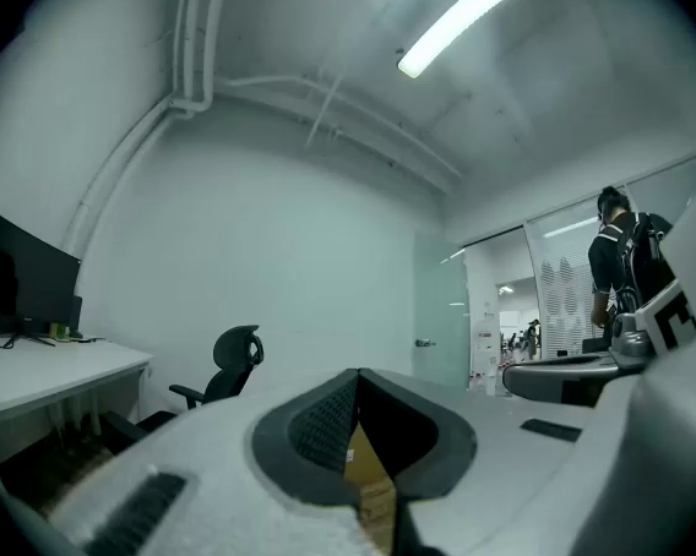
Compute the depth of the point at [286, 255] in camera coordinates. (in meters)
Maybe 1.614 m.

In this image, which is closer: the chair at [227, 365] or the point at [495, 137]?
Looks like the chair at [227, 365].

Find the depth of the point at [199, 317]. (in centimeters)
About 118.6 cm.

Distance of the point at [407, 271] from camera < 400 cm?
Yes.

